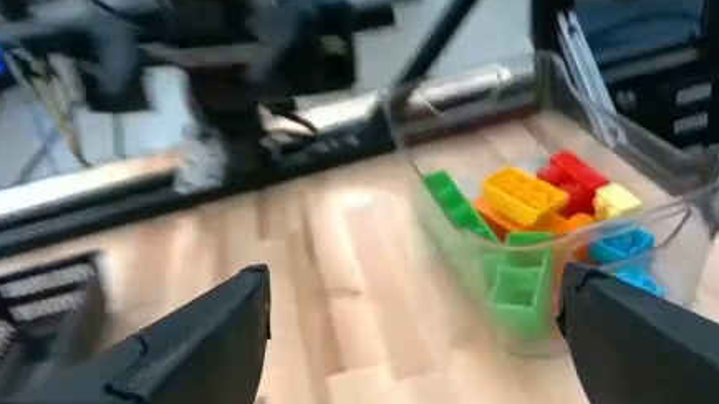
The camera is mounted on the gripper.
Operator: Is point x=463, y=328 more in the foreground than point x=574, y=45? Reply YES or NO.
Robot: YES
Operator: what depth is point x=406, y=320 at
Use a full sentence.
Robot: As far as I can tell, point x=406, y=320 is 401 mm from the camera.
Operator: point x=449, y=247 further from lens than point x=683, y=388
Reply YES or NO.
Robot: YES
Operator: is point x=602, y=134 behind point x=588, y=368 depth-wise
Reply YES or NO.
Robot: YES
